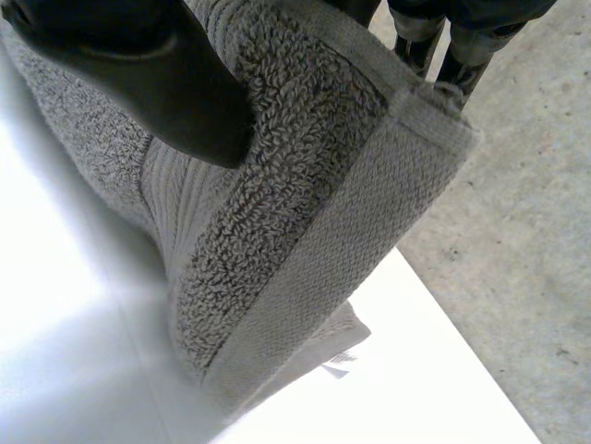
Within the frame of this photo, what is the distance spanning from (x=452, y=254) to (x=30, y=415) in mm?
605

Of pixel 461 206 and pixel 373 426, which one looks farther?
pixel 461 206

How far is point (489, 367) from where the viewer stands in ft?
1.907

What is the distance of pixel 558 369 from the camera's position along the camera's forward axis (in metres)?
0.532

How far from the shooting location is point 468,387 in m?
0.487

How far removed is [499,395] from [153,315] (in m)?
0.556

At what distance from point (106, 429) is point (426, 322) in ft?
1.531

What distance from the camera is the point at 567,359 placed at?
1.724ft

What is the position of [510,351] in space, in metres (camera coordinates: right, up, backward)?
(0.343, -0.207, -0.567)

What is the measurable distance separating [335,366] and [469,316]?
390 millimetres

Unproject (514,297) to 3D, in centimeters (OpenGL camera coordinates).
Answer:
(34.9, -12.3, -56.6)

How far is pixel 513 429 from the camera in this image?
1.640 ft

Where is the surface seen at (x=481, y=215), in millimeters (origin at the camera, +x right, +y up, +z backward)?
(312, 7, -596)

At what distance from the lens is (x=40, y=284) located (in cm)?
19.0

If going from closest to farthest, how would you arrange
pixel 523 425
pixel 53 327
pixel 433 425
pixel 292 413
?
pixel 53 327 < pixel 292 413 < pixel 433 425 < pixel 523 425

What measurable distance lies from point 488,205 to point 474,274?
115mm

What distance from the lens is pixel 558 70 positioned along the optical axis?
543mm

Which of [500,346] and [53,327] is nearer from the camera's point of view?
[53,327]

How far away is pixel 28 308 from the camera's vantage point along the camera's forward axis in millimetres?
180

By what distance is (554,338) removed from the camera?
1.755 feet

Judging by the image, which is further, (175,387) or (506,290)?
(506,290)

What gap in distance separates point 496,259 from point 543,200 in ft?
0.370

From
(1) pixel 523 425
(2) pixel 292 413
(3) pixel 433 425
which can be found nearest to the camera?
(2) pixel 292 413
